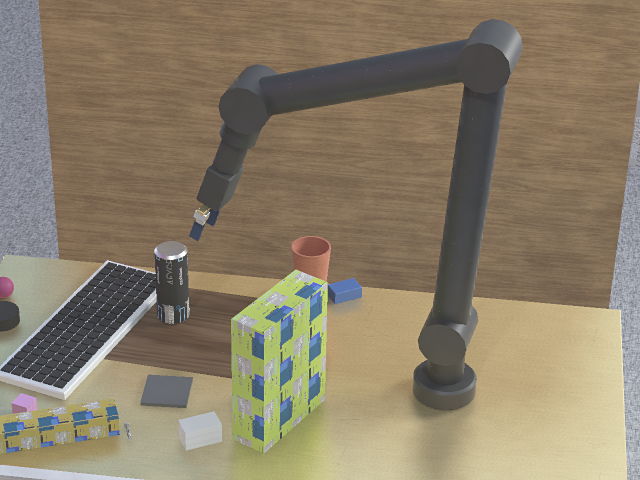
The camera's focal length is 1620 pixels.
| the cube near (x=24, y=404) depth estimate | 2.43 metres |
| viewer distance to the block near (x=344, y=291) | 2.72 metres |
| depth reading for the spot at pixel (x=547, y=207) | 3.02 metres |
